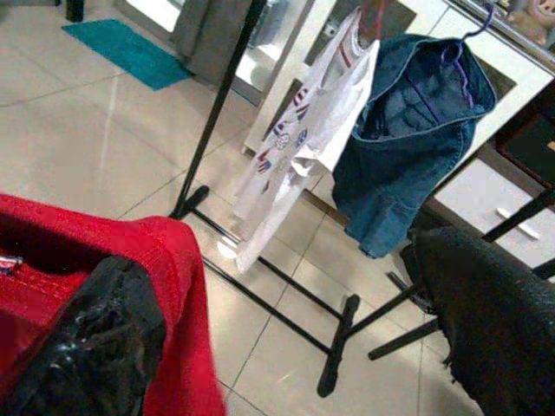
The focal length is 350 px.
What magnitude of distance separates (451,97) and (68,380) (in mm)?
727

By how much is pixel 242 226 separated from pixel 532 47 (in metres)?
0.954

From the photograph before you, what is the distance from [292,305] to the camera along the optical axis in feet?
3.648

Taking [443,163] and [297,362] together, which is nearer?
[443,163]

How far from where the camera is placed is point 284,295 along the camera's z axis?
1.120 m

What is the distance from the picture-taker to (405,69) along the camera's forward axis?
693mm

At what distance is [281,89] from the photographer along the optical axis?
4.175ft

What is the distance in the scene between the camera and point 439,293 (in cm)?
8.6

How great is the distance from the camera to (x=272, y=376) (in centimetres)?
94.5

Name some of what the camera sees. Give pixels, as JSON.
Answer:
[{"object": "red cloth", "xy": [164, 251]}]

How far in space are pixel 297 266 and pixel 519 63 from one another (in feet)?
2.989

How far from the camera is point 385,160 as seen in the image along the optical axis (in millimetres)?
669

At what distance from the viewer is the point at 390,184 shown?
0.686m

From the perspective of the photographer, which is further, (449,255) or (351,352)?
(351,352)

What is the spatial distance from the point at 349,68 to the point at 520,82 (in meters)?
0.704

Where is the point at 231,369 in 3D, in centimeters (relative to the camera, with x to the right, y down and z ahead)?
(-11.9, 42.9, 90.8)

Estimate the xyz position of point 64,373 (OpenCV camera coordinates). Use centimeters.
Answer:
(-3.7, 2.9, 6.0)

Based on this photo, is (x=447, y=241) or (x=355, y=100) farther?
(x=355, y=100)
